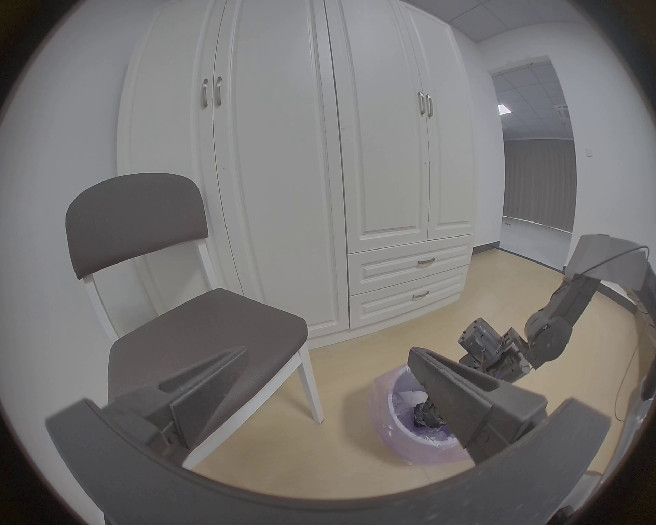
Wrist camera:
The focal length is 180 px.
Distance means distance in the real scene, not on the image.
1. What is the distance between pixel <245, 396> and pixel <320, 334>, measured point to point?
Looks like 58.5 cm.
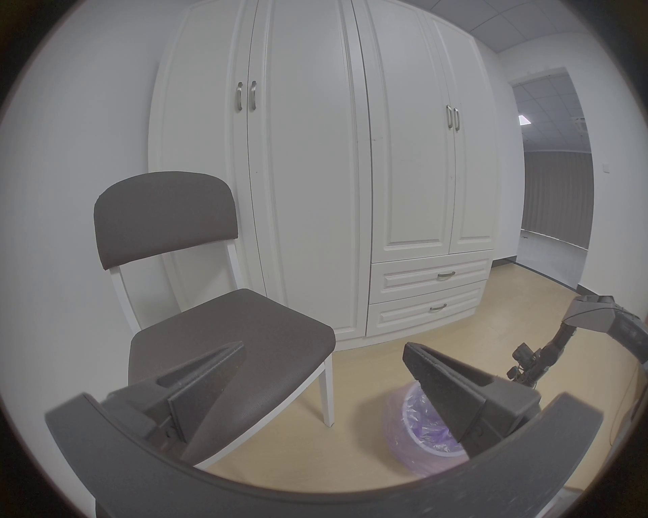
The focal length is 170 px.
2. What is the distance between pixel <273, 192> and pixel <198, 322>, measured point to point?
Looks like 42.4 cm.
